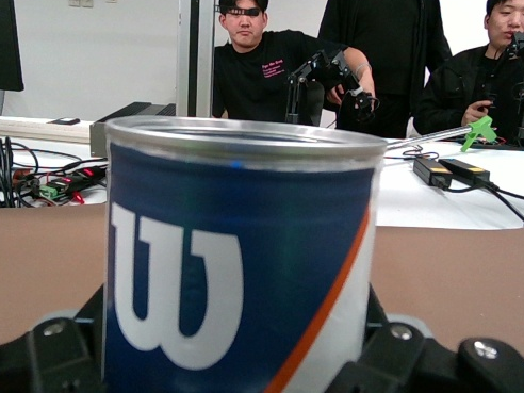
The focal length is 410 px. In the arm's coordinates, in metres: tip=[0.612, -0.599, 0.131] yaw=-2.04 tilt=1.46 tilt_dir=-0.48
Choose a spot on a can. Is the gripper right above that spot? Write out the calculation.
Can: pixel (241, 222)
Where the gripper would land: (241, 298)
Offset right in the image ≈ 0.001 m
Offset up in the image ≈ -0.070 m, after correcting for the viewing angle (in raw pixels, the point is above the landing spot)
Image right, in the arm's axes = (cos(yaw), sin(yaw)) = (cos(-2.04), sin(-2.04)) = (-0.452, -0.892)
Image up, in the arm's axes = (-sin(yaw), cos(yaw)) = (0.892, -0.452)
Move = offset right × image right + offset up × image up = 0.001 × (-0.452, -0.892) + (-0.070) × (0.892, -0.452) = (-0.063, 0.031) m
New position = tip + move = (0.612, -0.599) + (-0.063, 0.031) = (0.549, -0.568) m
Length of the move = √((-0.063)² + 0.031²) = 0.070 m
Lined up (within 0.02 m)? 0.070 ≥ 0.02, so no
